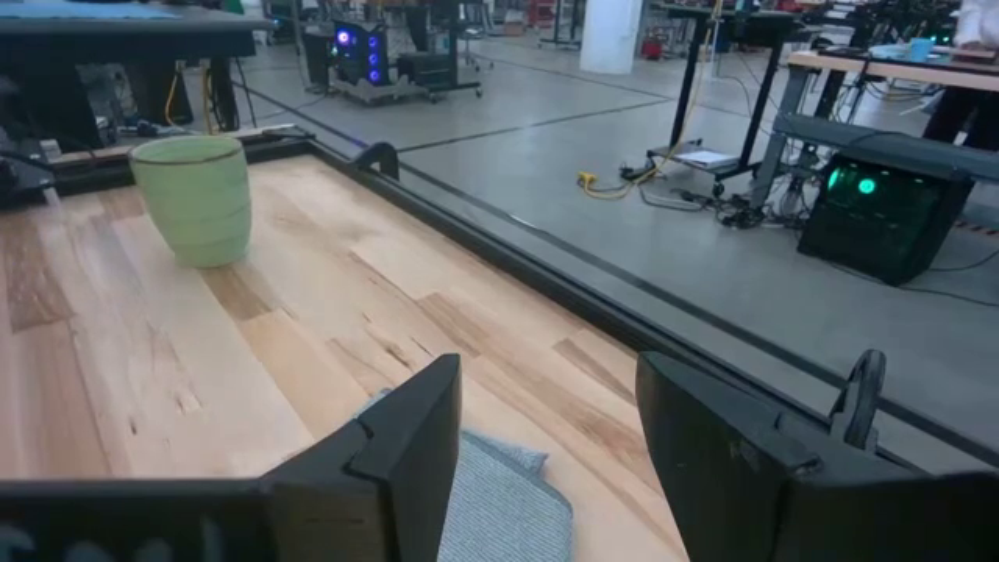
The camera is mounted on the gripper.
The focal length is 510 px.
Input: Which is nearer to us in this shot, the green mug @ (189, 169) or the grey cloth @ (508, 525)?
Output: grey cloth
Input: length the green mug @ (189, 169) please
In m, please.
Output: 0.123
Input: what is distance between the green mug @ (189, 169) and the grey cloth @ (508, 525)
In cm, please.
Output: 37.2
